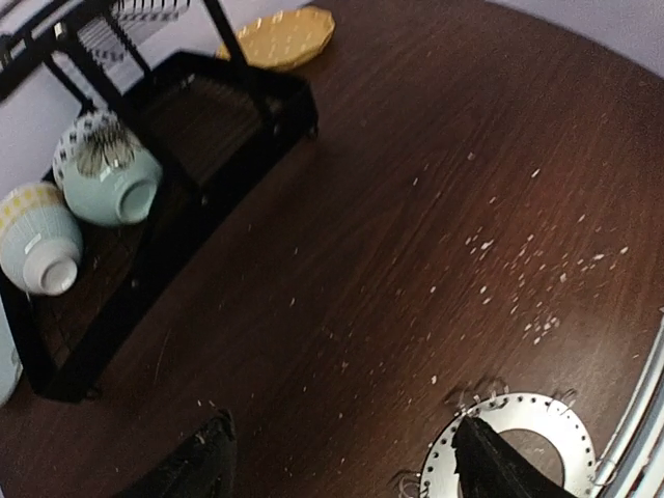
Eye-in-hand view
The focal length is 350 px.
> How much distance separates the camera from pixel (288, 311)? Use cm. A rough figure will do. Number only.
29
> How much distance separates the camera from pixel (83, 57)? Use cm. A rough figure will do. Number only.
14
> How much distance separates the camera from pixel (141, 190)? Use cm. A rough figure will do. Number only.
30
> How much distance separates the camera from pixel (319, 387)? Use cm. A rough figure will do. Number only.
26
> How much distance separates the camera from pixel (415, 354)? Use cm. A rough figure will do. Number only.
26
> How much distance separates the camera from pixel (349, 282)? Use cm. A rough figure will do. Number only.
29
